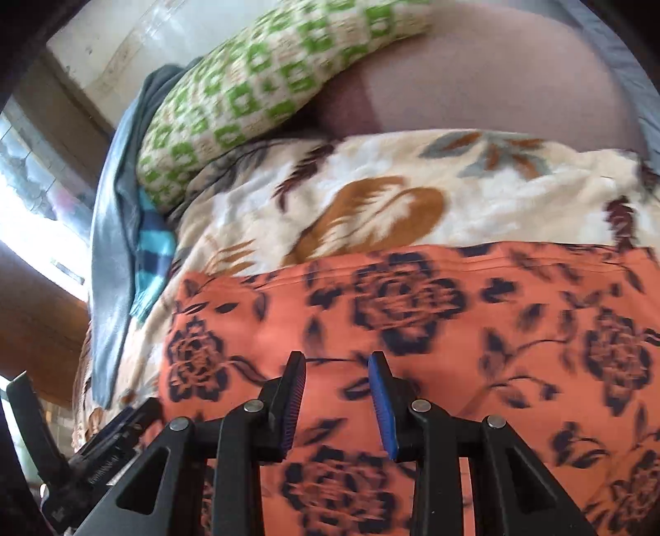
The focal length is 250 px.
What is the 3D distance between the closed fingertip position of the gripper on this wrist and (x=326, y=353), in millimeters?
26

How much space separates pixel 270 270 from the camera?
24.2 cm

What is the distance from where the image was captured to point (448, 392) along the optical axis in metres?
0.12

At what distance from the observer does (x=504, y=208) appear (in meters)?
0.18

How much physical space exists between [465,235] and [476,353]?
105mm

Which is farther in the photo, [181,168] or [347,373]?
[181,168]

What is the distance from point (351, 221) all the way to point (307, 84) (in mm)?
187

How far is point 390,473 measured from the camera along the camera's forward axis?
111 millimetres

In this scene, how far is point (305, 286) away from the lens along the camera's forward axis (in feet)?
0.62

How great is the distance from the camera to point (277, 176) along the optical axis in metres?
0.30

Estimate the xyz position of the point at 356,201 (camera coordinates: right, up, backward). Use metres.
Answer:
(0.022, 0.091, -0.248)

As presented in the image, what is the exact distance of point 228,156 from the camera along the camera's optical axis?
307mm

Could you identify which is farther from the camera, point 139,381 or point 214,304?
point 139,381

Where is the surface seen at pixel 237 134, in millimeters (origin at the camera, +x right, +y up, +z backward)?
(-128, 207, -271)

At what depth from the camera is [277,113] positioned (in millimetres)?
260

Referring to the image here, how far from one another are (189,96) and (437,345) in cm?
42.0

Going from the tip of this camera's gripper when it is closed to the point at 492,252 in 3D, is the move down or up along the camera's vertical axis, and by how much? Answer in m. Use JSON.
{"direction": "up", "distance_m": 0.063}

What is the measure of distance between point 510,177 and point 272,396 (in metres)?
0.27

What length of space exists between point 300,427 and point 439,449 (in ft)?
0.36

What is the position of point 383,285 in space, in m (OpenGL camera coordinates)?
(0.033, 0.004, -0.168)

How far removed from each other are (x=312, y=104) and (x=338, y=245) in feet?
0.86

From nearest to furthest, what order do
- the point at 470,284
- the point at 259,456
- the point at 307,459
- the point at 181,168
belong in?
the point at 259,456 < the point at 307,459 < the point at 470,284 < the point at 181,168

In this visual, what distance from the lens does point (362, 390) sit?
13.9 cm

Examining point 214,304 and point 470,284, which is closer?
point 470,284

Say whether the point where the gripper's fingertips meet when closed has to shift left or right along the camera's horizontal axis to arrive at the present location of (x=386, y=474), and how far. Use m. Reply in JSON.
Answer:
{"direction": "right", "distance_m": 0.028}

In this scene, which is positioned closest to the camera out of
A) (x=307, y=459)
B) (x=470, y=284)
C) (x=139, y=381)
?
(x=307, y=459)

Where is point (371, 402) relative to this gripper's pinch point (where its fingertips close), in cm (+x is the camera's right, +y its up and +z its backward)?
(2.0, -2.8, -0.5)
